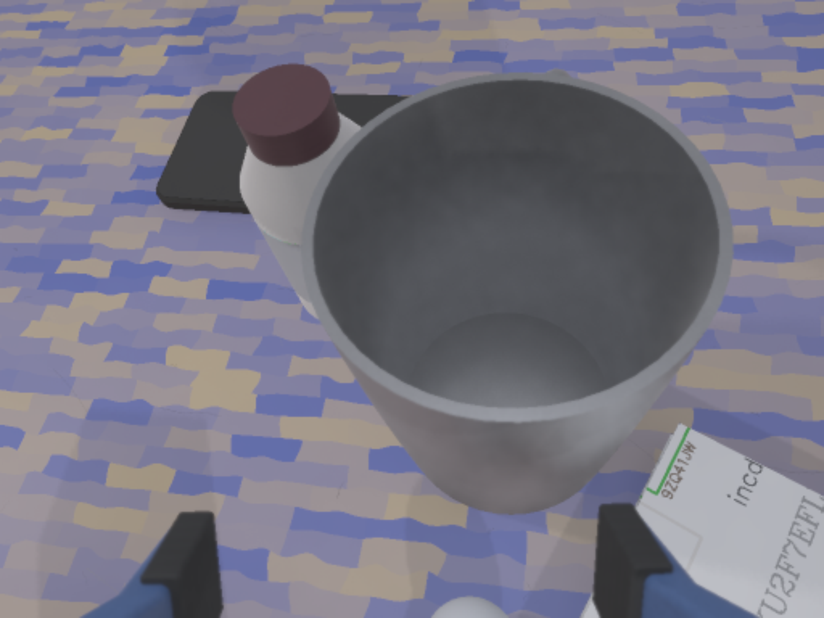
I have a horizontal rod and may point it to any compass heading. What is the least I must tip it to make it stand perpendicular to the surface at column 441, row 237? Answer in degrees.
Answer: 3°
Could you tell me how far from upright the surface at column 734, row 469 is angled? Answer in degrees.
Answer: 90°
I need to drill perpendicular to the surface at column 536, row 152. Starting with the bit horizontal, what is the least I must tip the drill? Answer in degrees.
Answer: 2°
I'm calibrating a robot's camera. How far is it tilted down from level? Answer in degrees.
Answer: 60°
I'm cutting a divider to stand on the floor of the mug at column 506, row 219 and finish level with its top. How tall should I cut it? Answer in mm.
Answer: 111mm
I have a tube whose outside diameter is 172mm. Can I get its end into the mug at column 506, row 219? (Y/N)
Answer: N
